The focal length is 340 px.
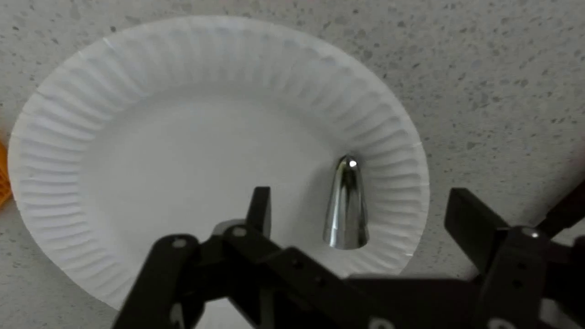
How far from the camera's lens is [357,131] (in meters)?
0.172

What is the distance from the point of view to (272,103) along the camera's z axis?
166 millimetres

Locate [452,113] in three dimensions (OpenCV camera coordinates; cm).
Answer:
(8.2, -2.8, 17.6)

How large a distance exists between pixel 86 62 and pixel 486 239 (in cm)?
17.5

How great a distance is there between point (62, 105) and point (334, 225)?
0.146 m

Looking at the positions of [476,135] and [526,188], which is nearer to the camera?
[476,135]

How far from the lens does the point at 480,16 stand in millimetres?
151

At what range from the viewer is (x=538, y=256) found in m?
0.097

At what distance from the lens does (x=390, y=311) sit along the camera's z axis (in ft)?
0.241

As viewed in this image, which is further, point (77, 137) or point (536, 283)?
point (77, 137)

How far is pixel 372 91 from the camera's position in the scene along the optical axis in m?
0.156

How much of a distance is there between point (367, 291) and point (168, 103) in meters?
0.127

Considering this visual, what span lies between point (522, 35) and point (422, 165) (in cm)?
7.5

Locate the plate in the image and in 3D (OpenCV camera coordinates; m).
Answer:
(192, 151), at (-0.055, -0.008, 0.180)

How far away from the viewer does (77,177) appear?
0.587ft

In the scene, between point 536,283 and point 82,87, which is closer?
point 536,283

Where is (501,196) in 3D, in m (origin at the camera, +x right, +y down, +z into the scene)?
(0.127, 0.019, 0.207)

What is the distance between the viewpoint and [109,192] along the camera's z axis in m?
0.190
